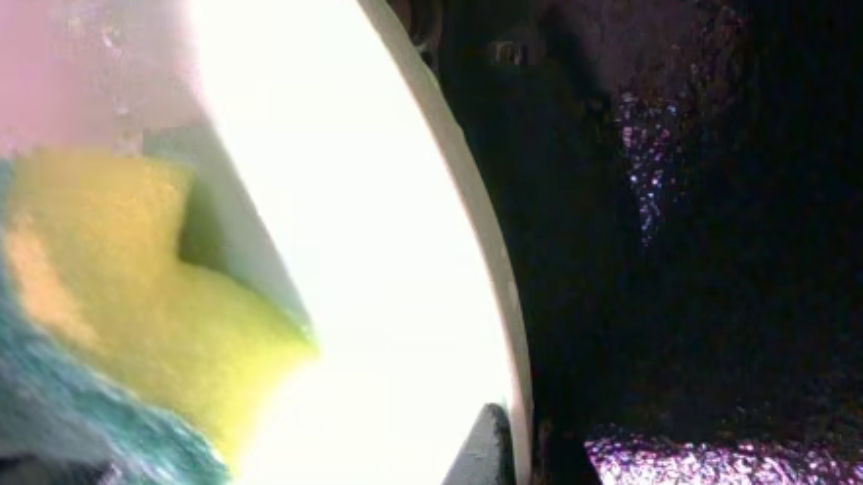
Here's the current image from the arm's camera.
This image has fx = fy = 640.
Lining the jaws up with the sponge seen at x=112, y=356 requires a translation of 6.3 cm to the left and 1.1 cm up.
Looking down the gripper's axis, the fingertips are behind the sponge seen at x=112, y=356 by 1.0 cm.
